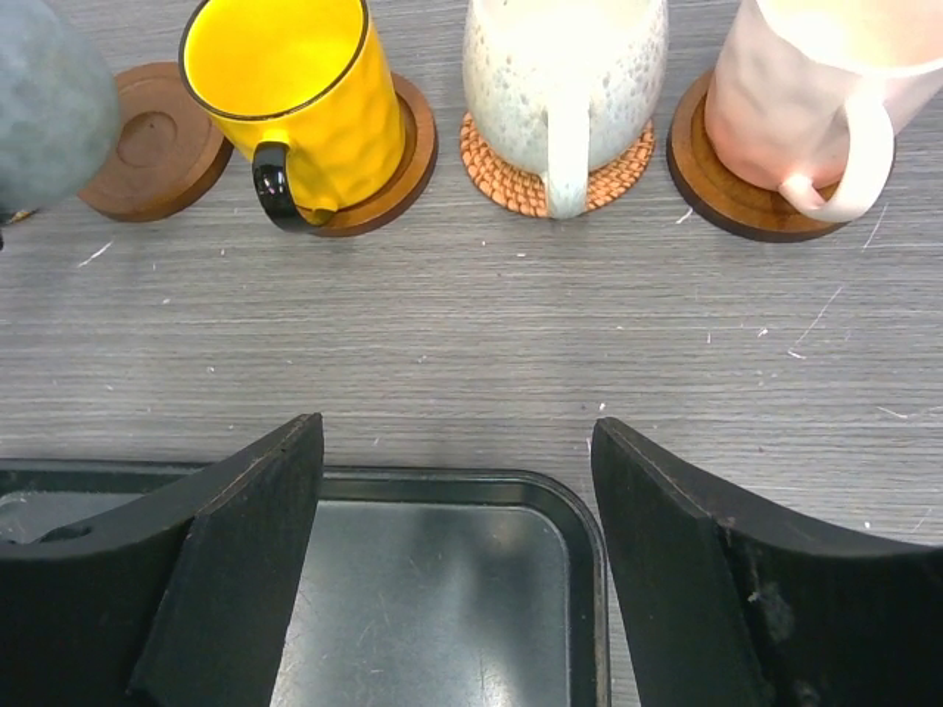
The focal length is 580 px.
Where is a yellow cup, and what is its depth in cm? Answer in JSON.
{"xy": [289, 74], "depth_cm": 31.2}
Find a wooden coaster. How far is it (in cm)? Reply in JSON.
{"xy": [738, 206], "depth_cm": 28.7}
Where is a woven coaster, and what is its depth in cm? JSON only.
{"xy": [512, 187], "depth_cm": 31.5}
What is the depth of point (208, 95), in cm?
25.8
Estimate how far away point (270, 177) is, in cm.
24.3
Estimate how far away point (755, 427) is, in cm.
26.9
